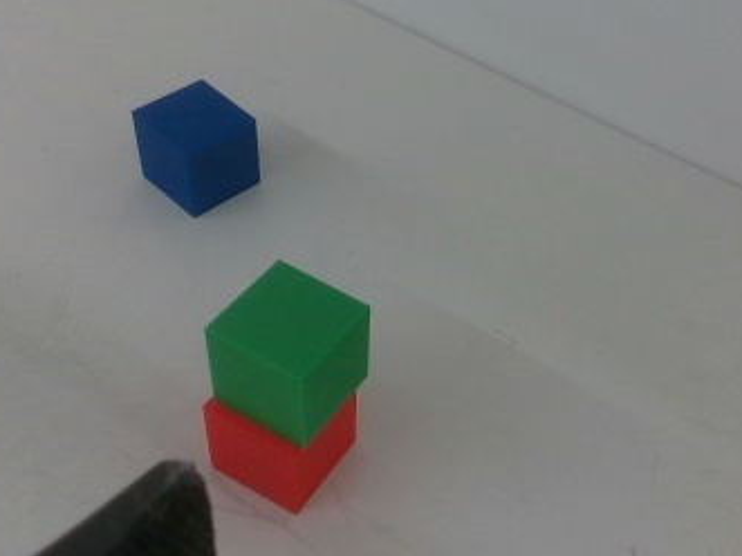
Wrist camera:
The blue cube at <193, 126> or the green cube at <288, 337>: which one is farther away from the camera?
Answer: the blue cube
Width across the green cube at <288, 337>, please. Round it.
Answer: about 7 centimeters
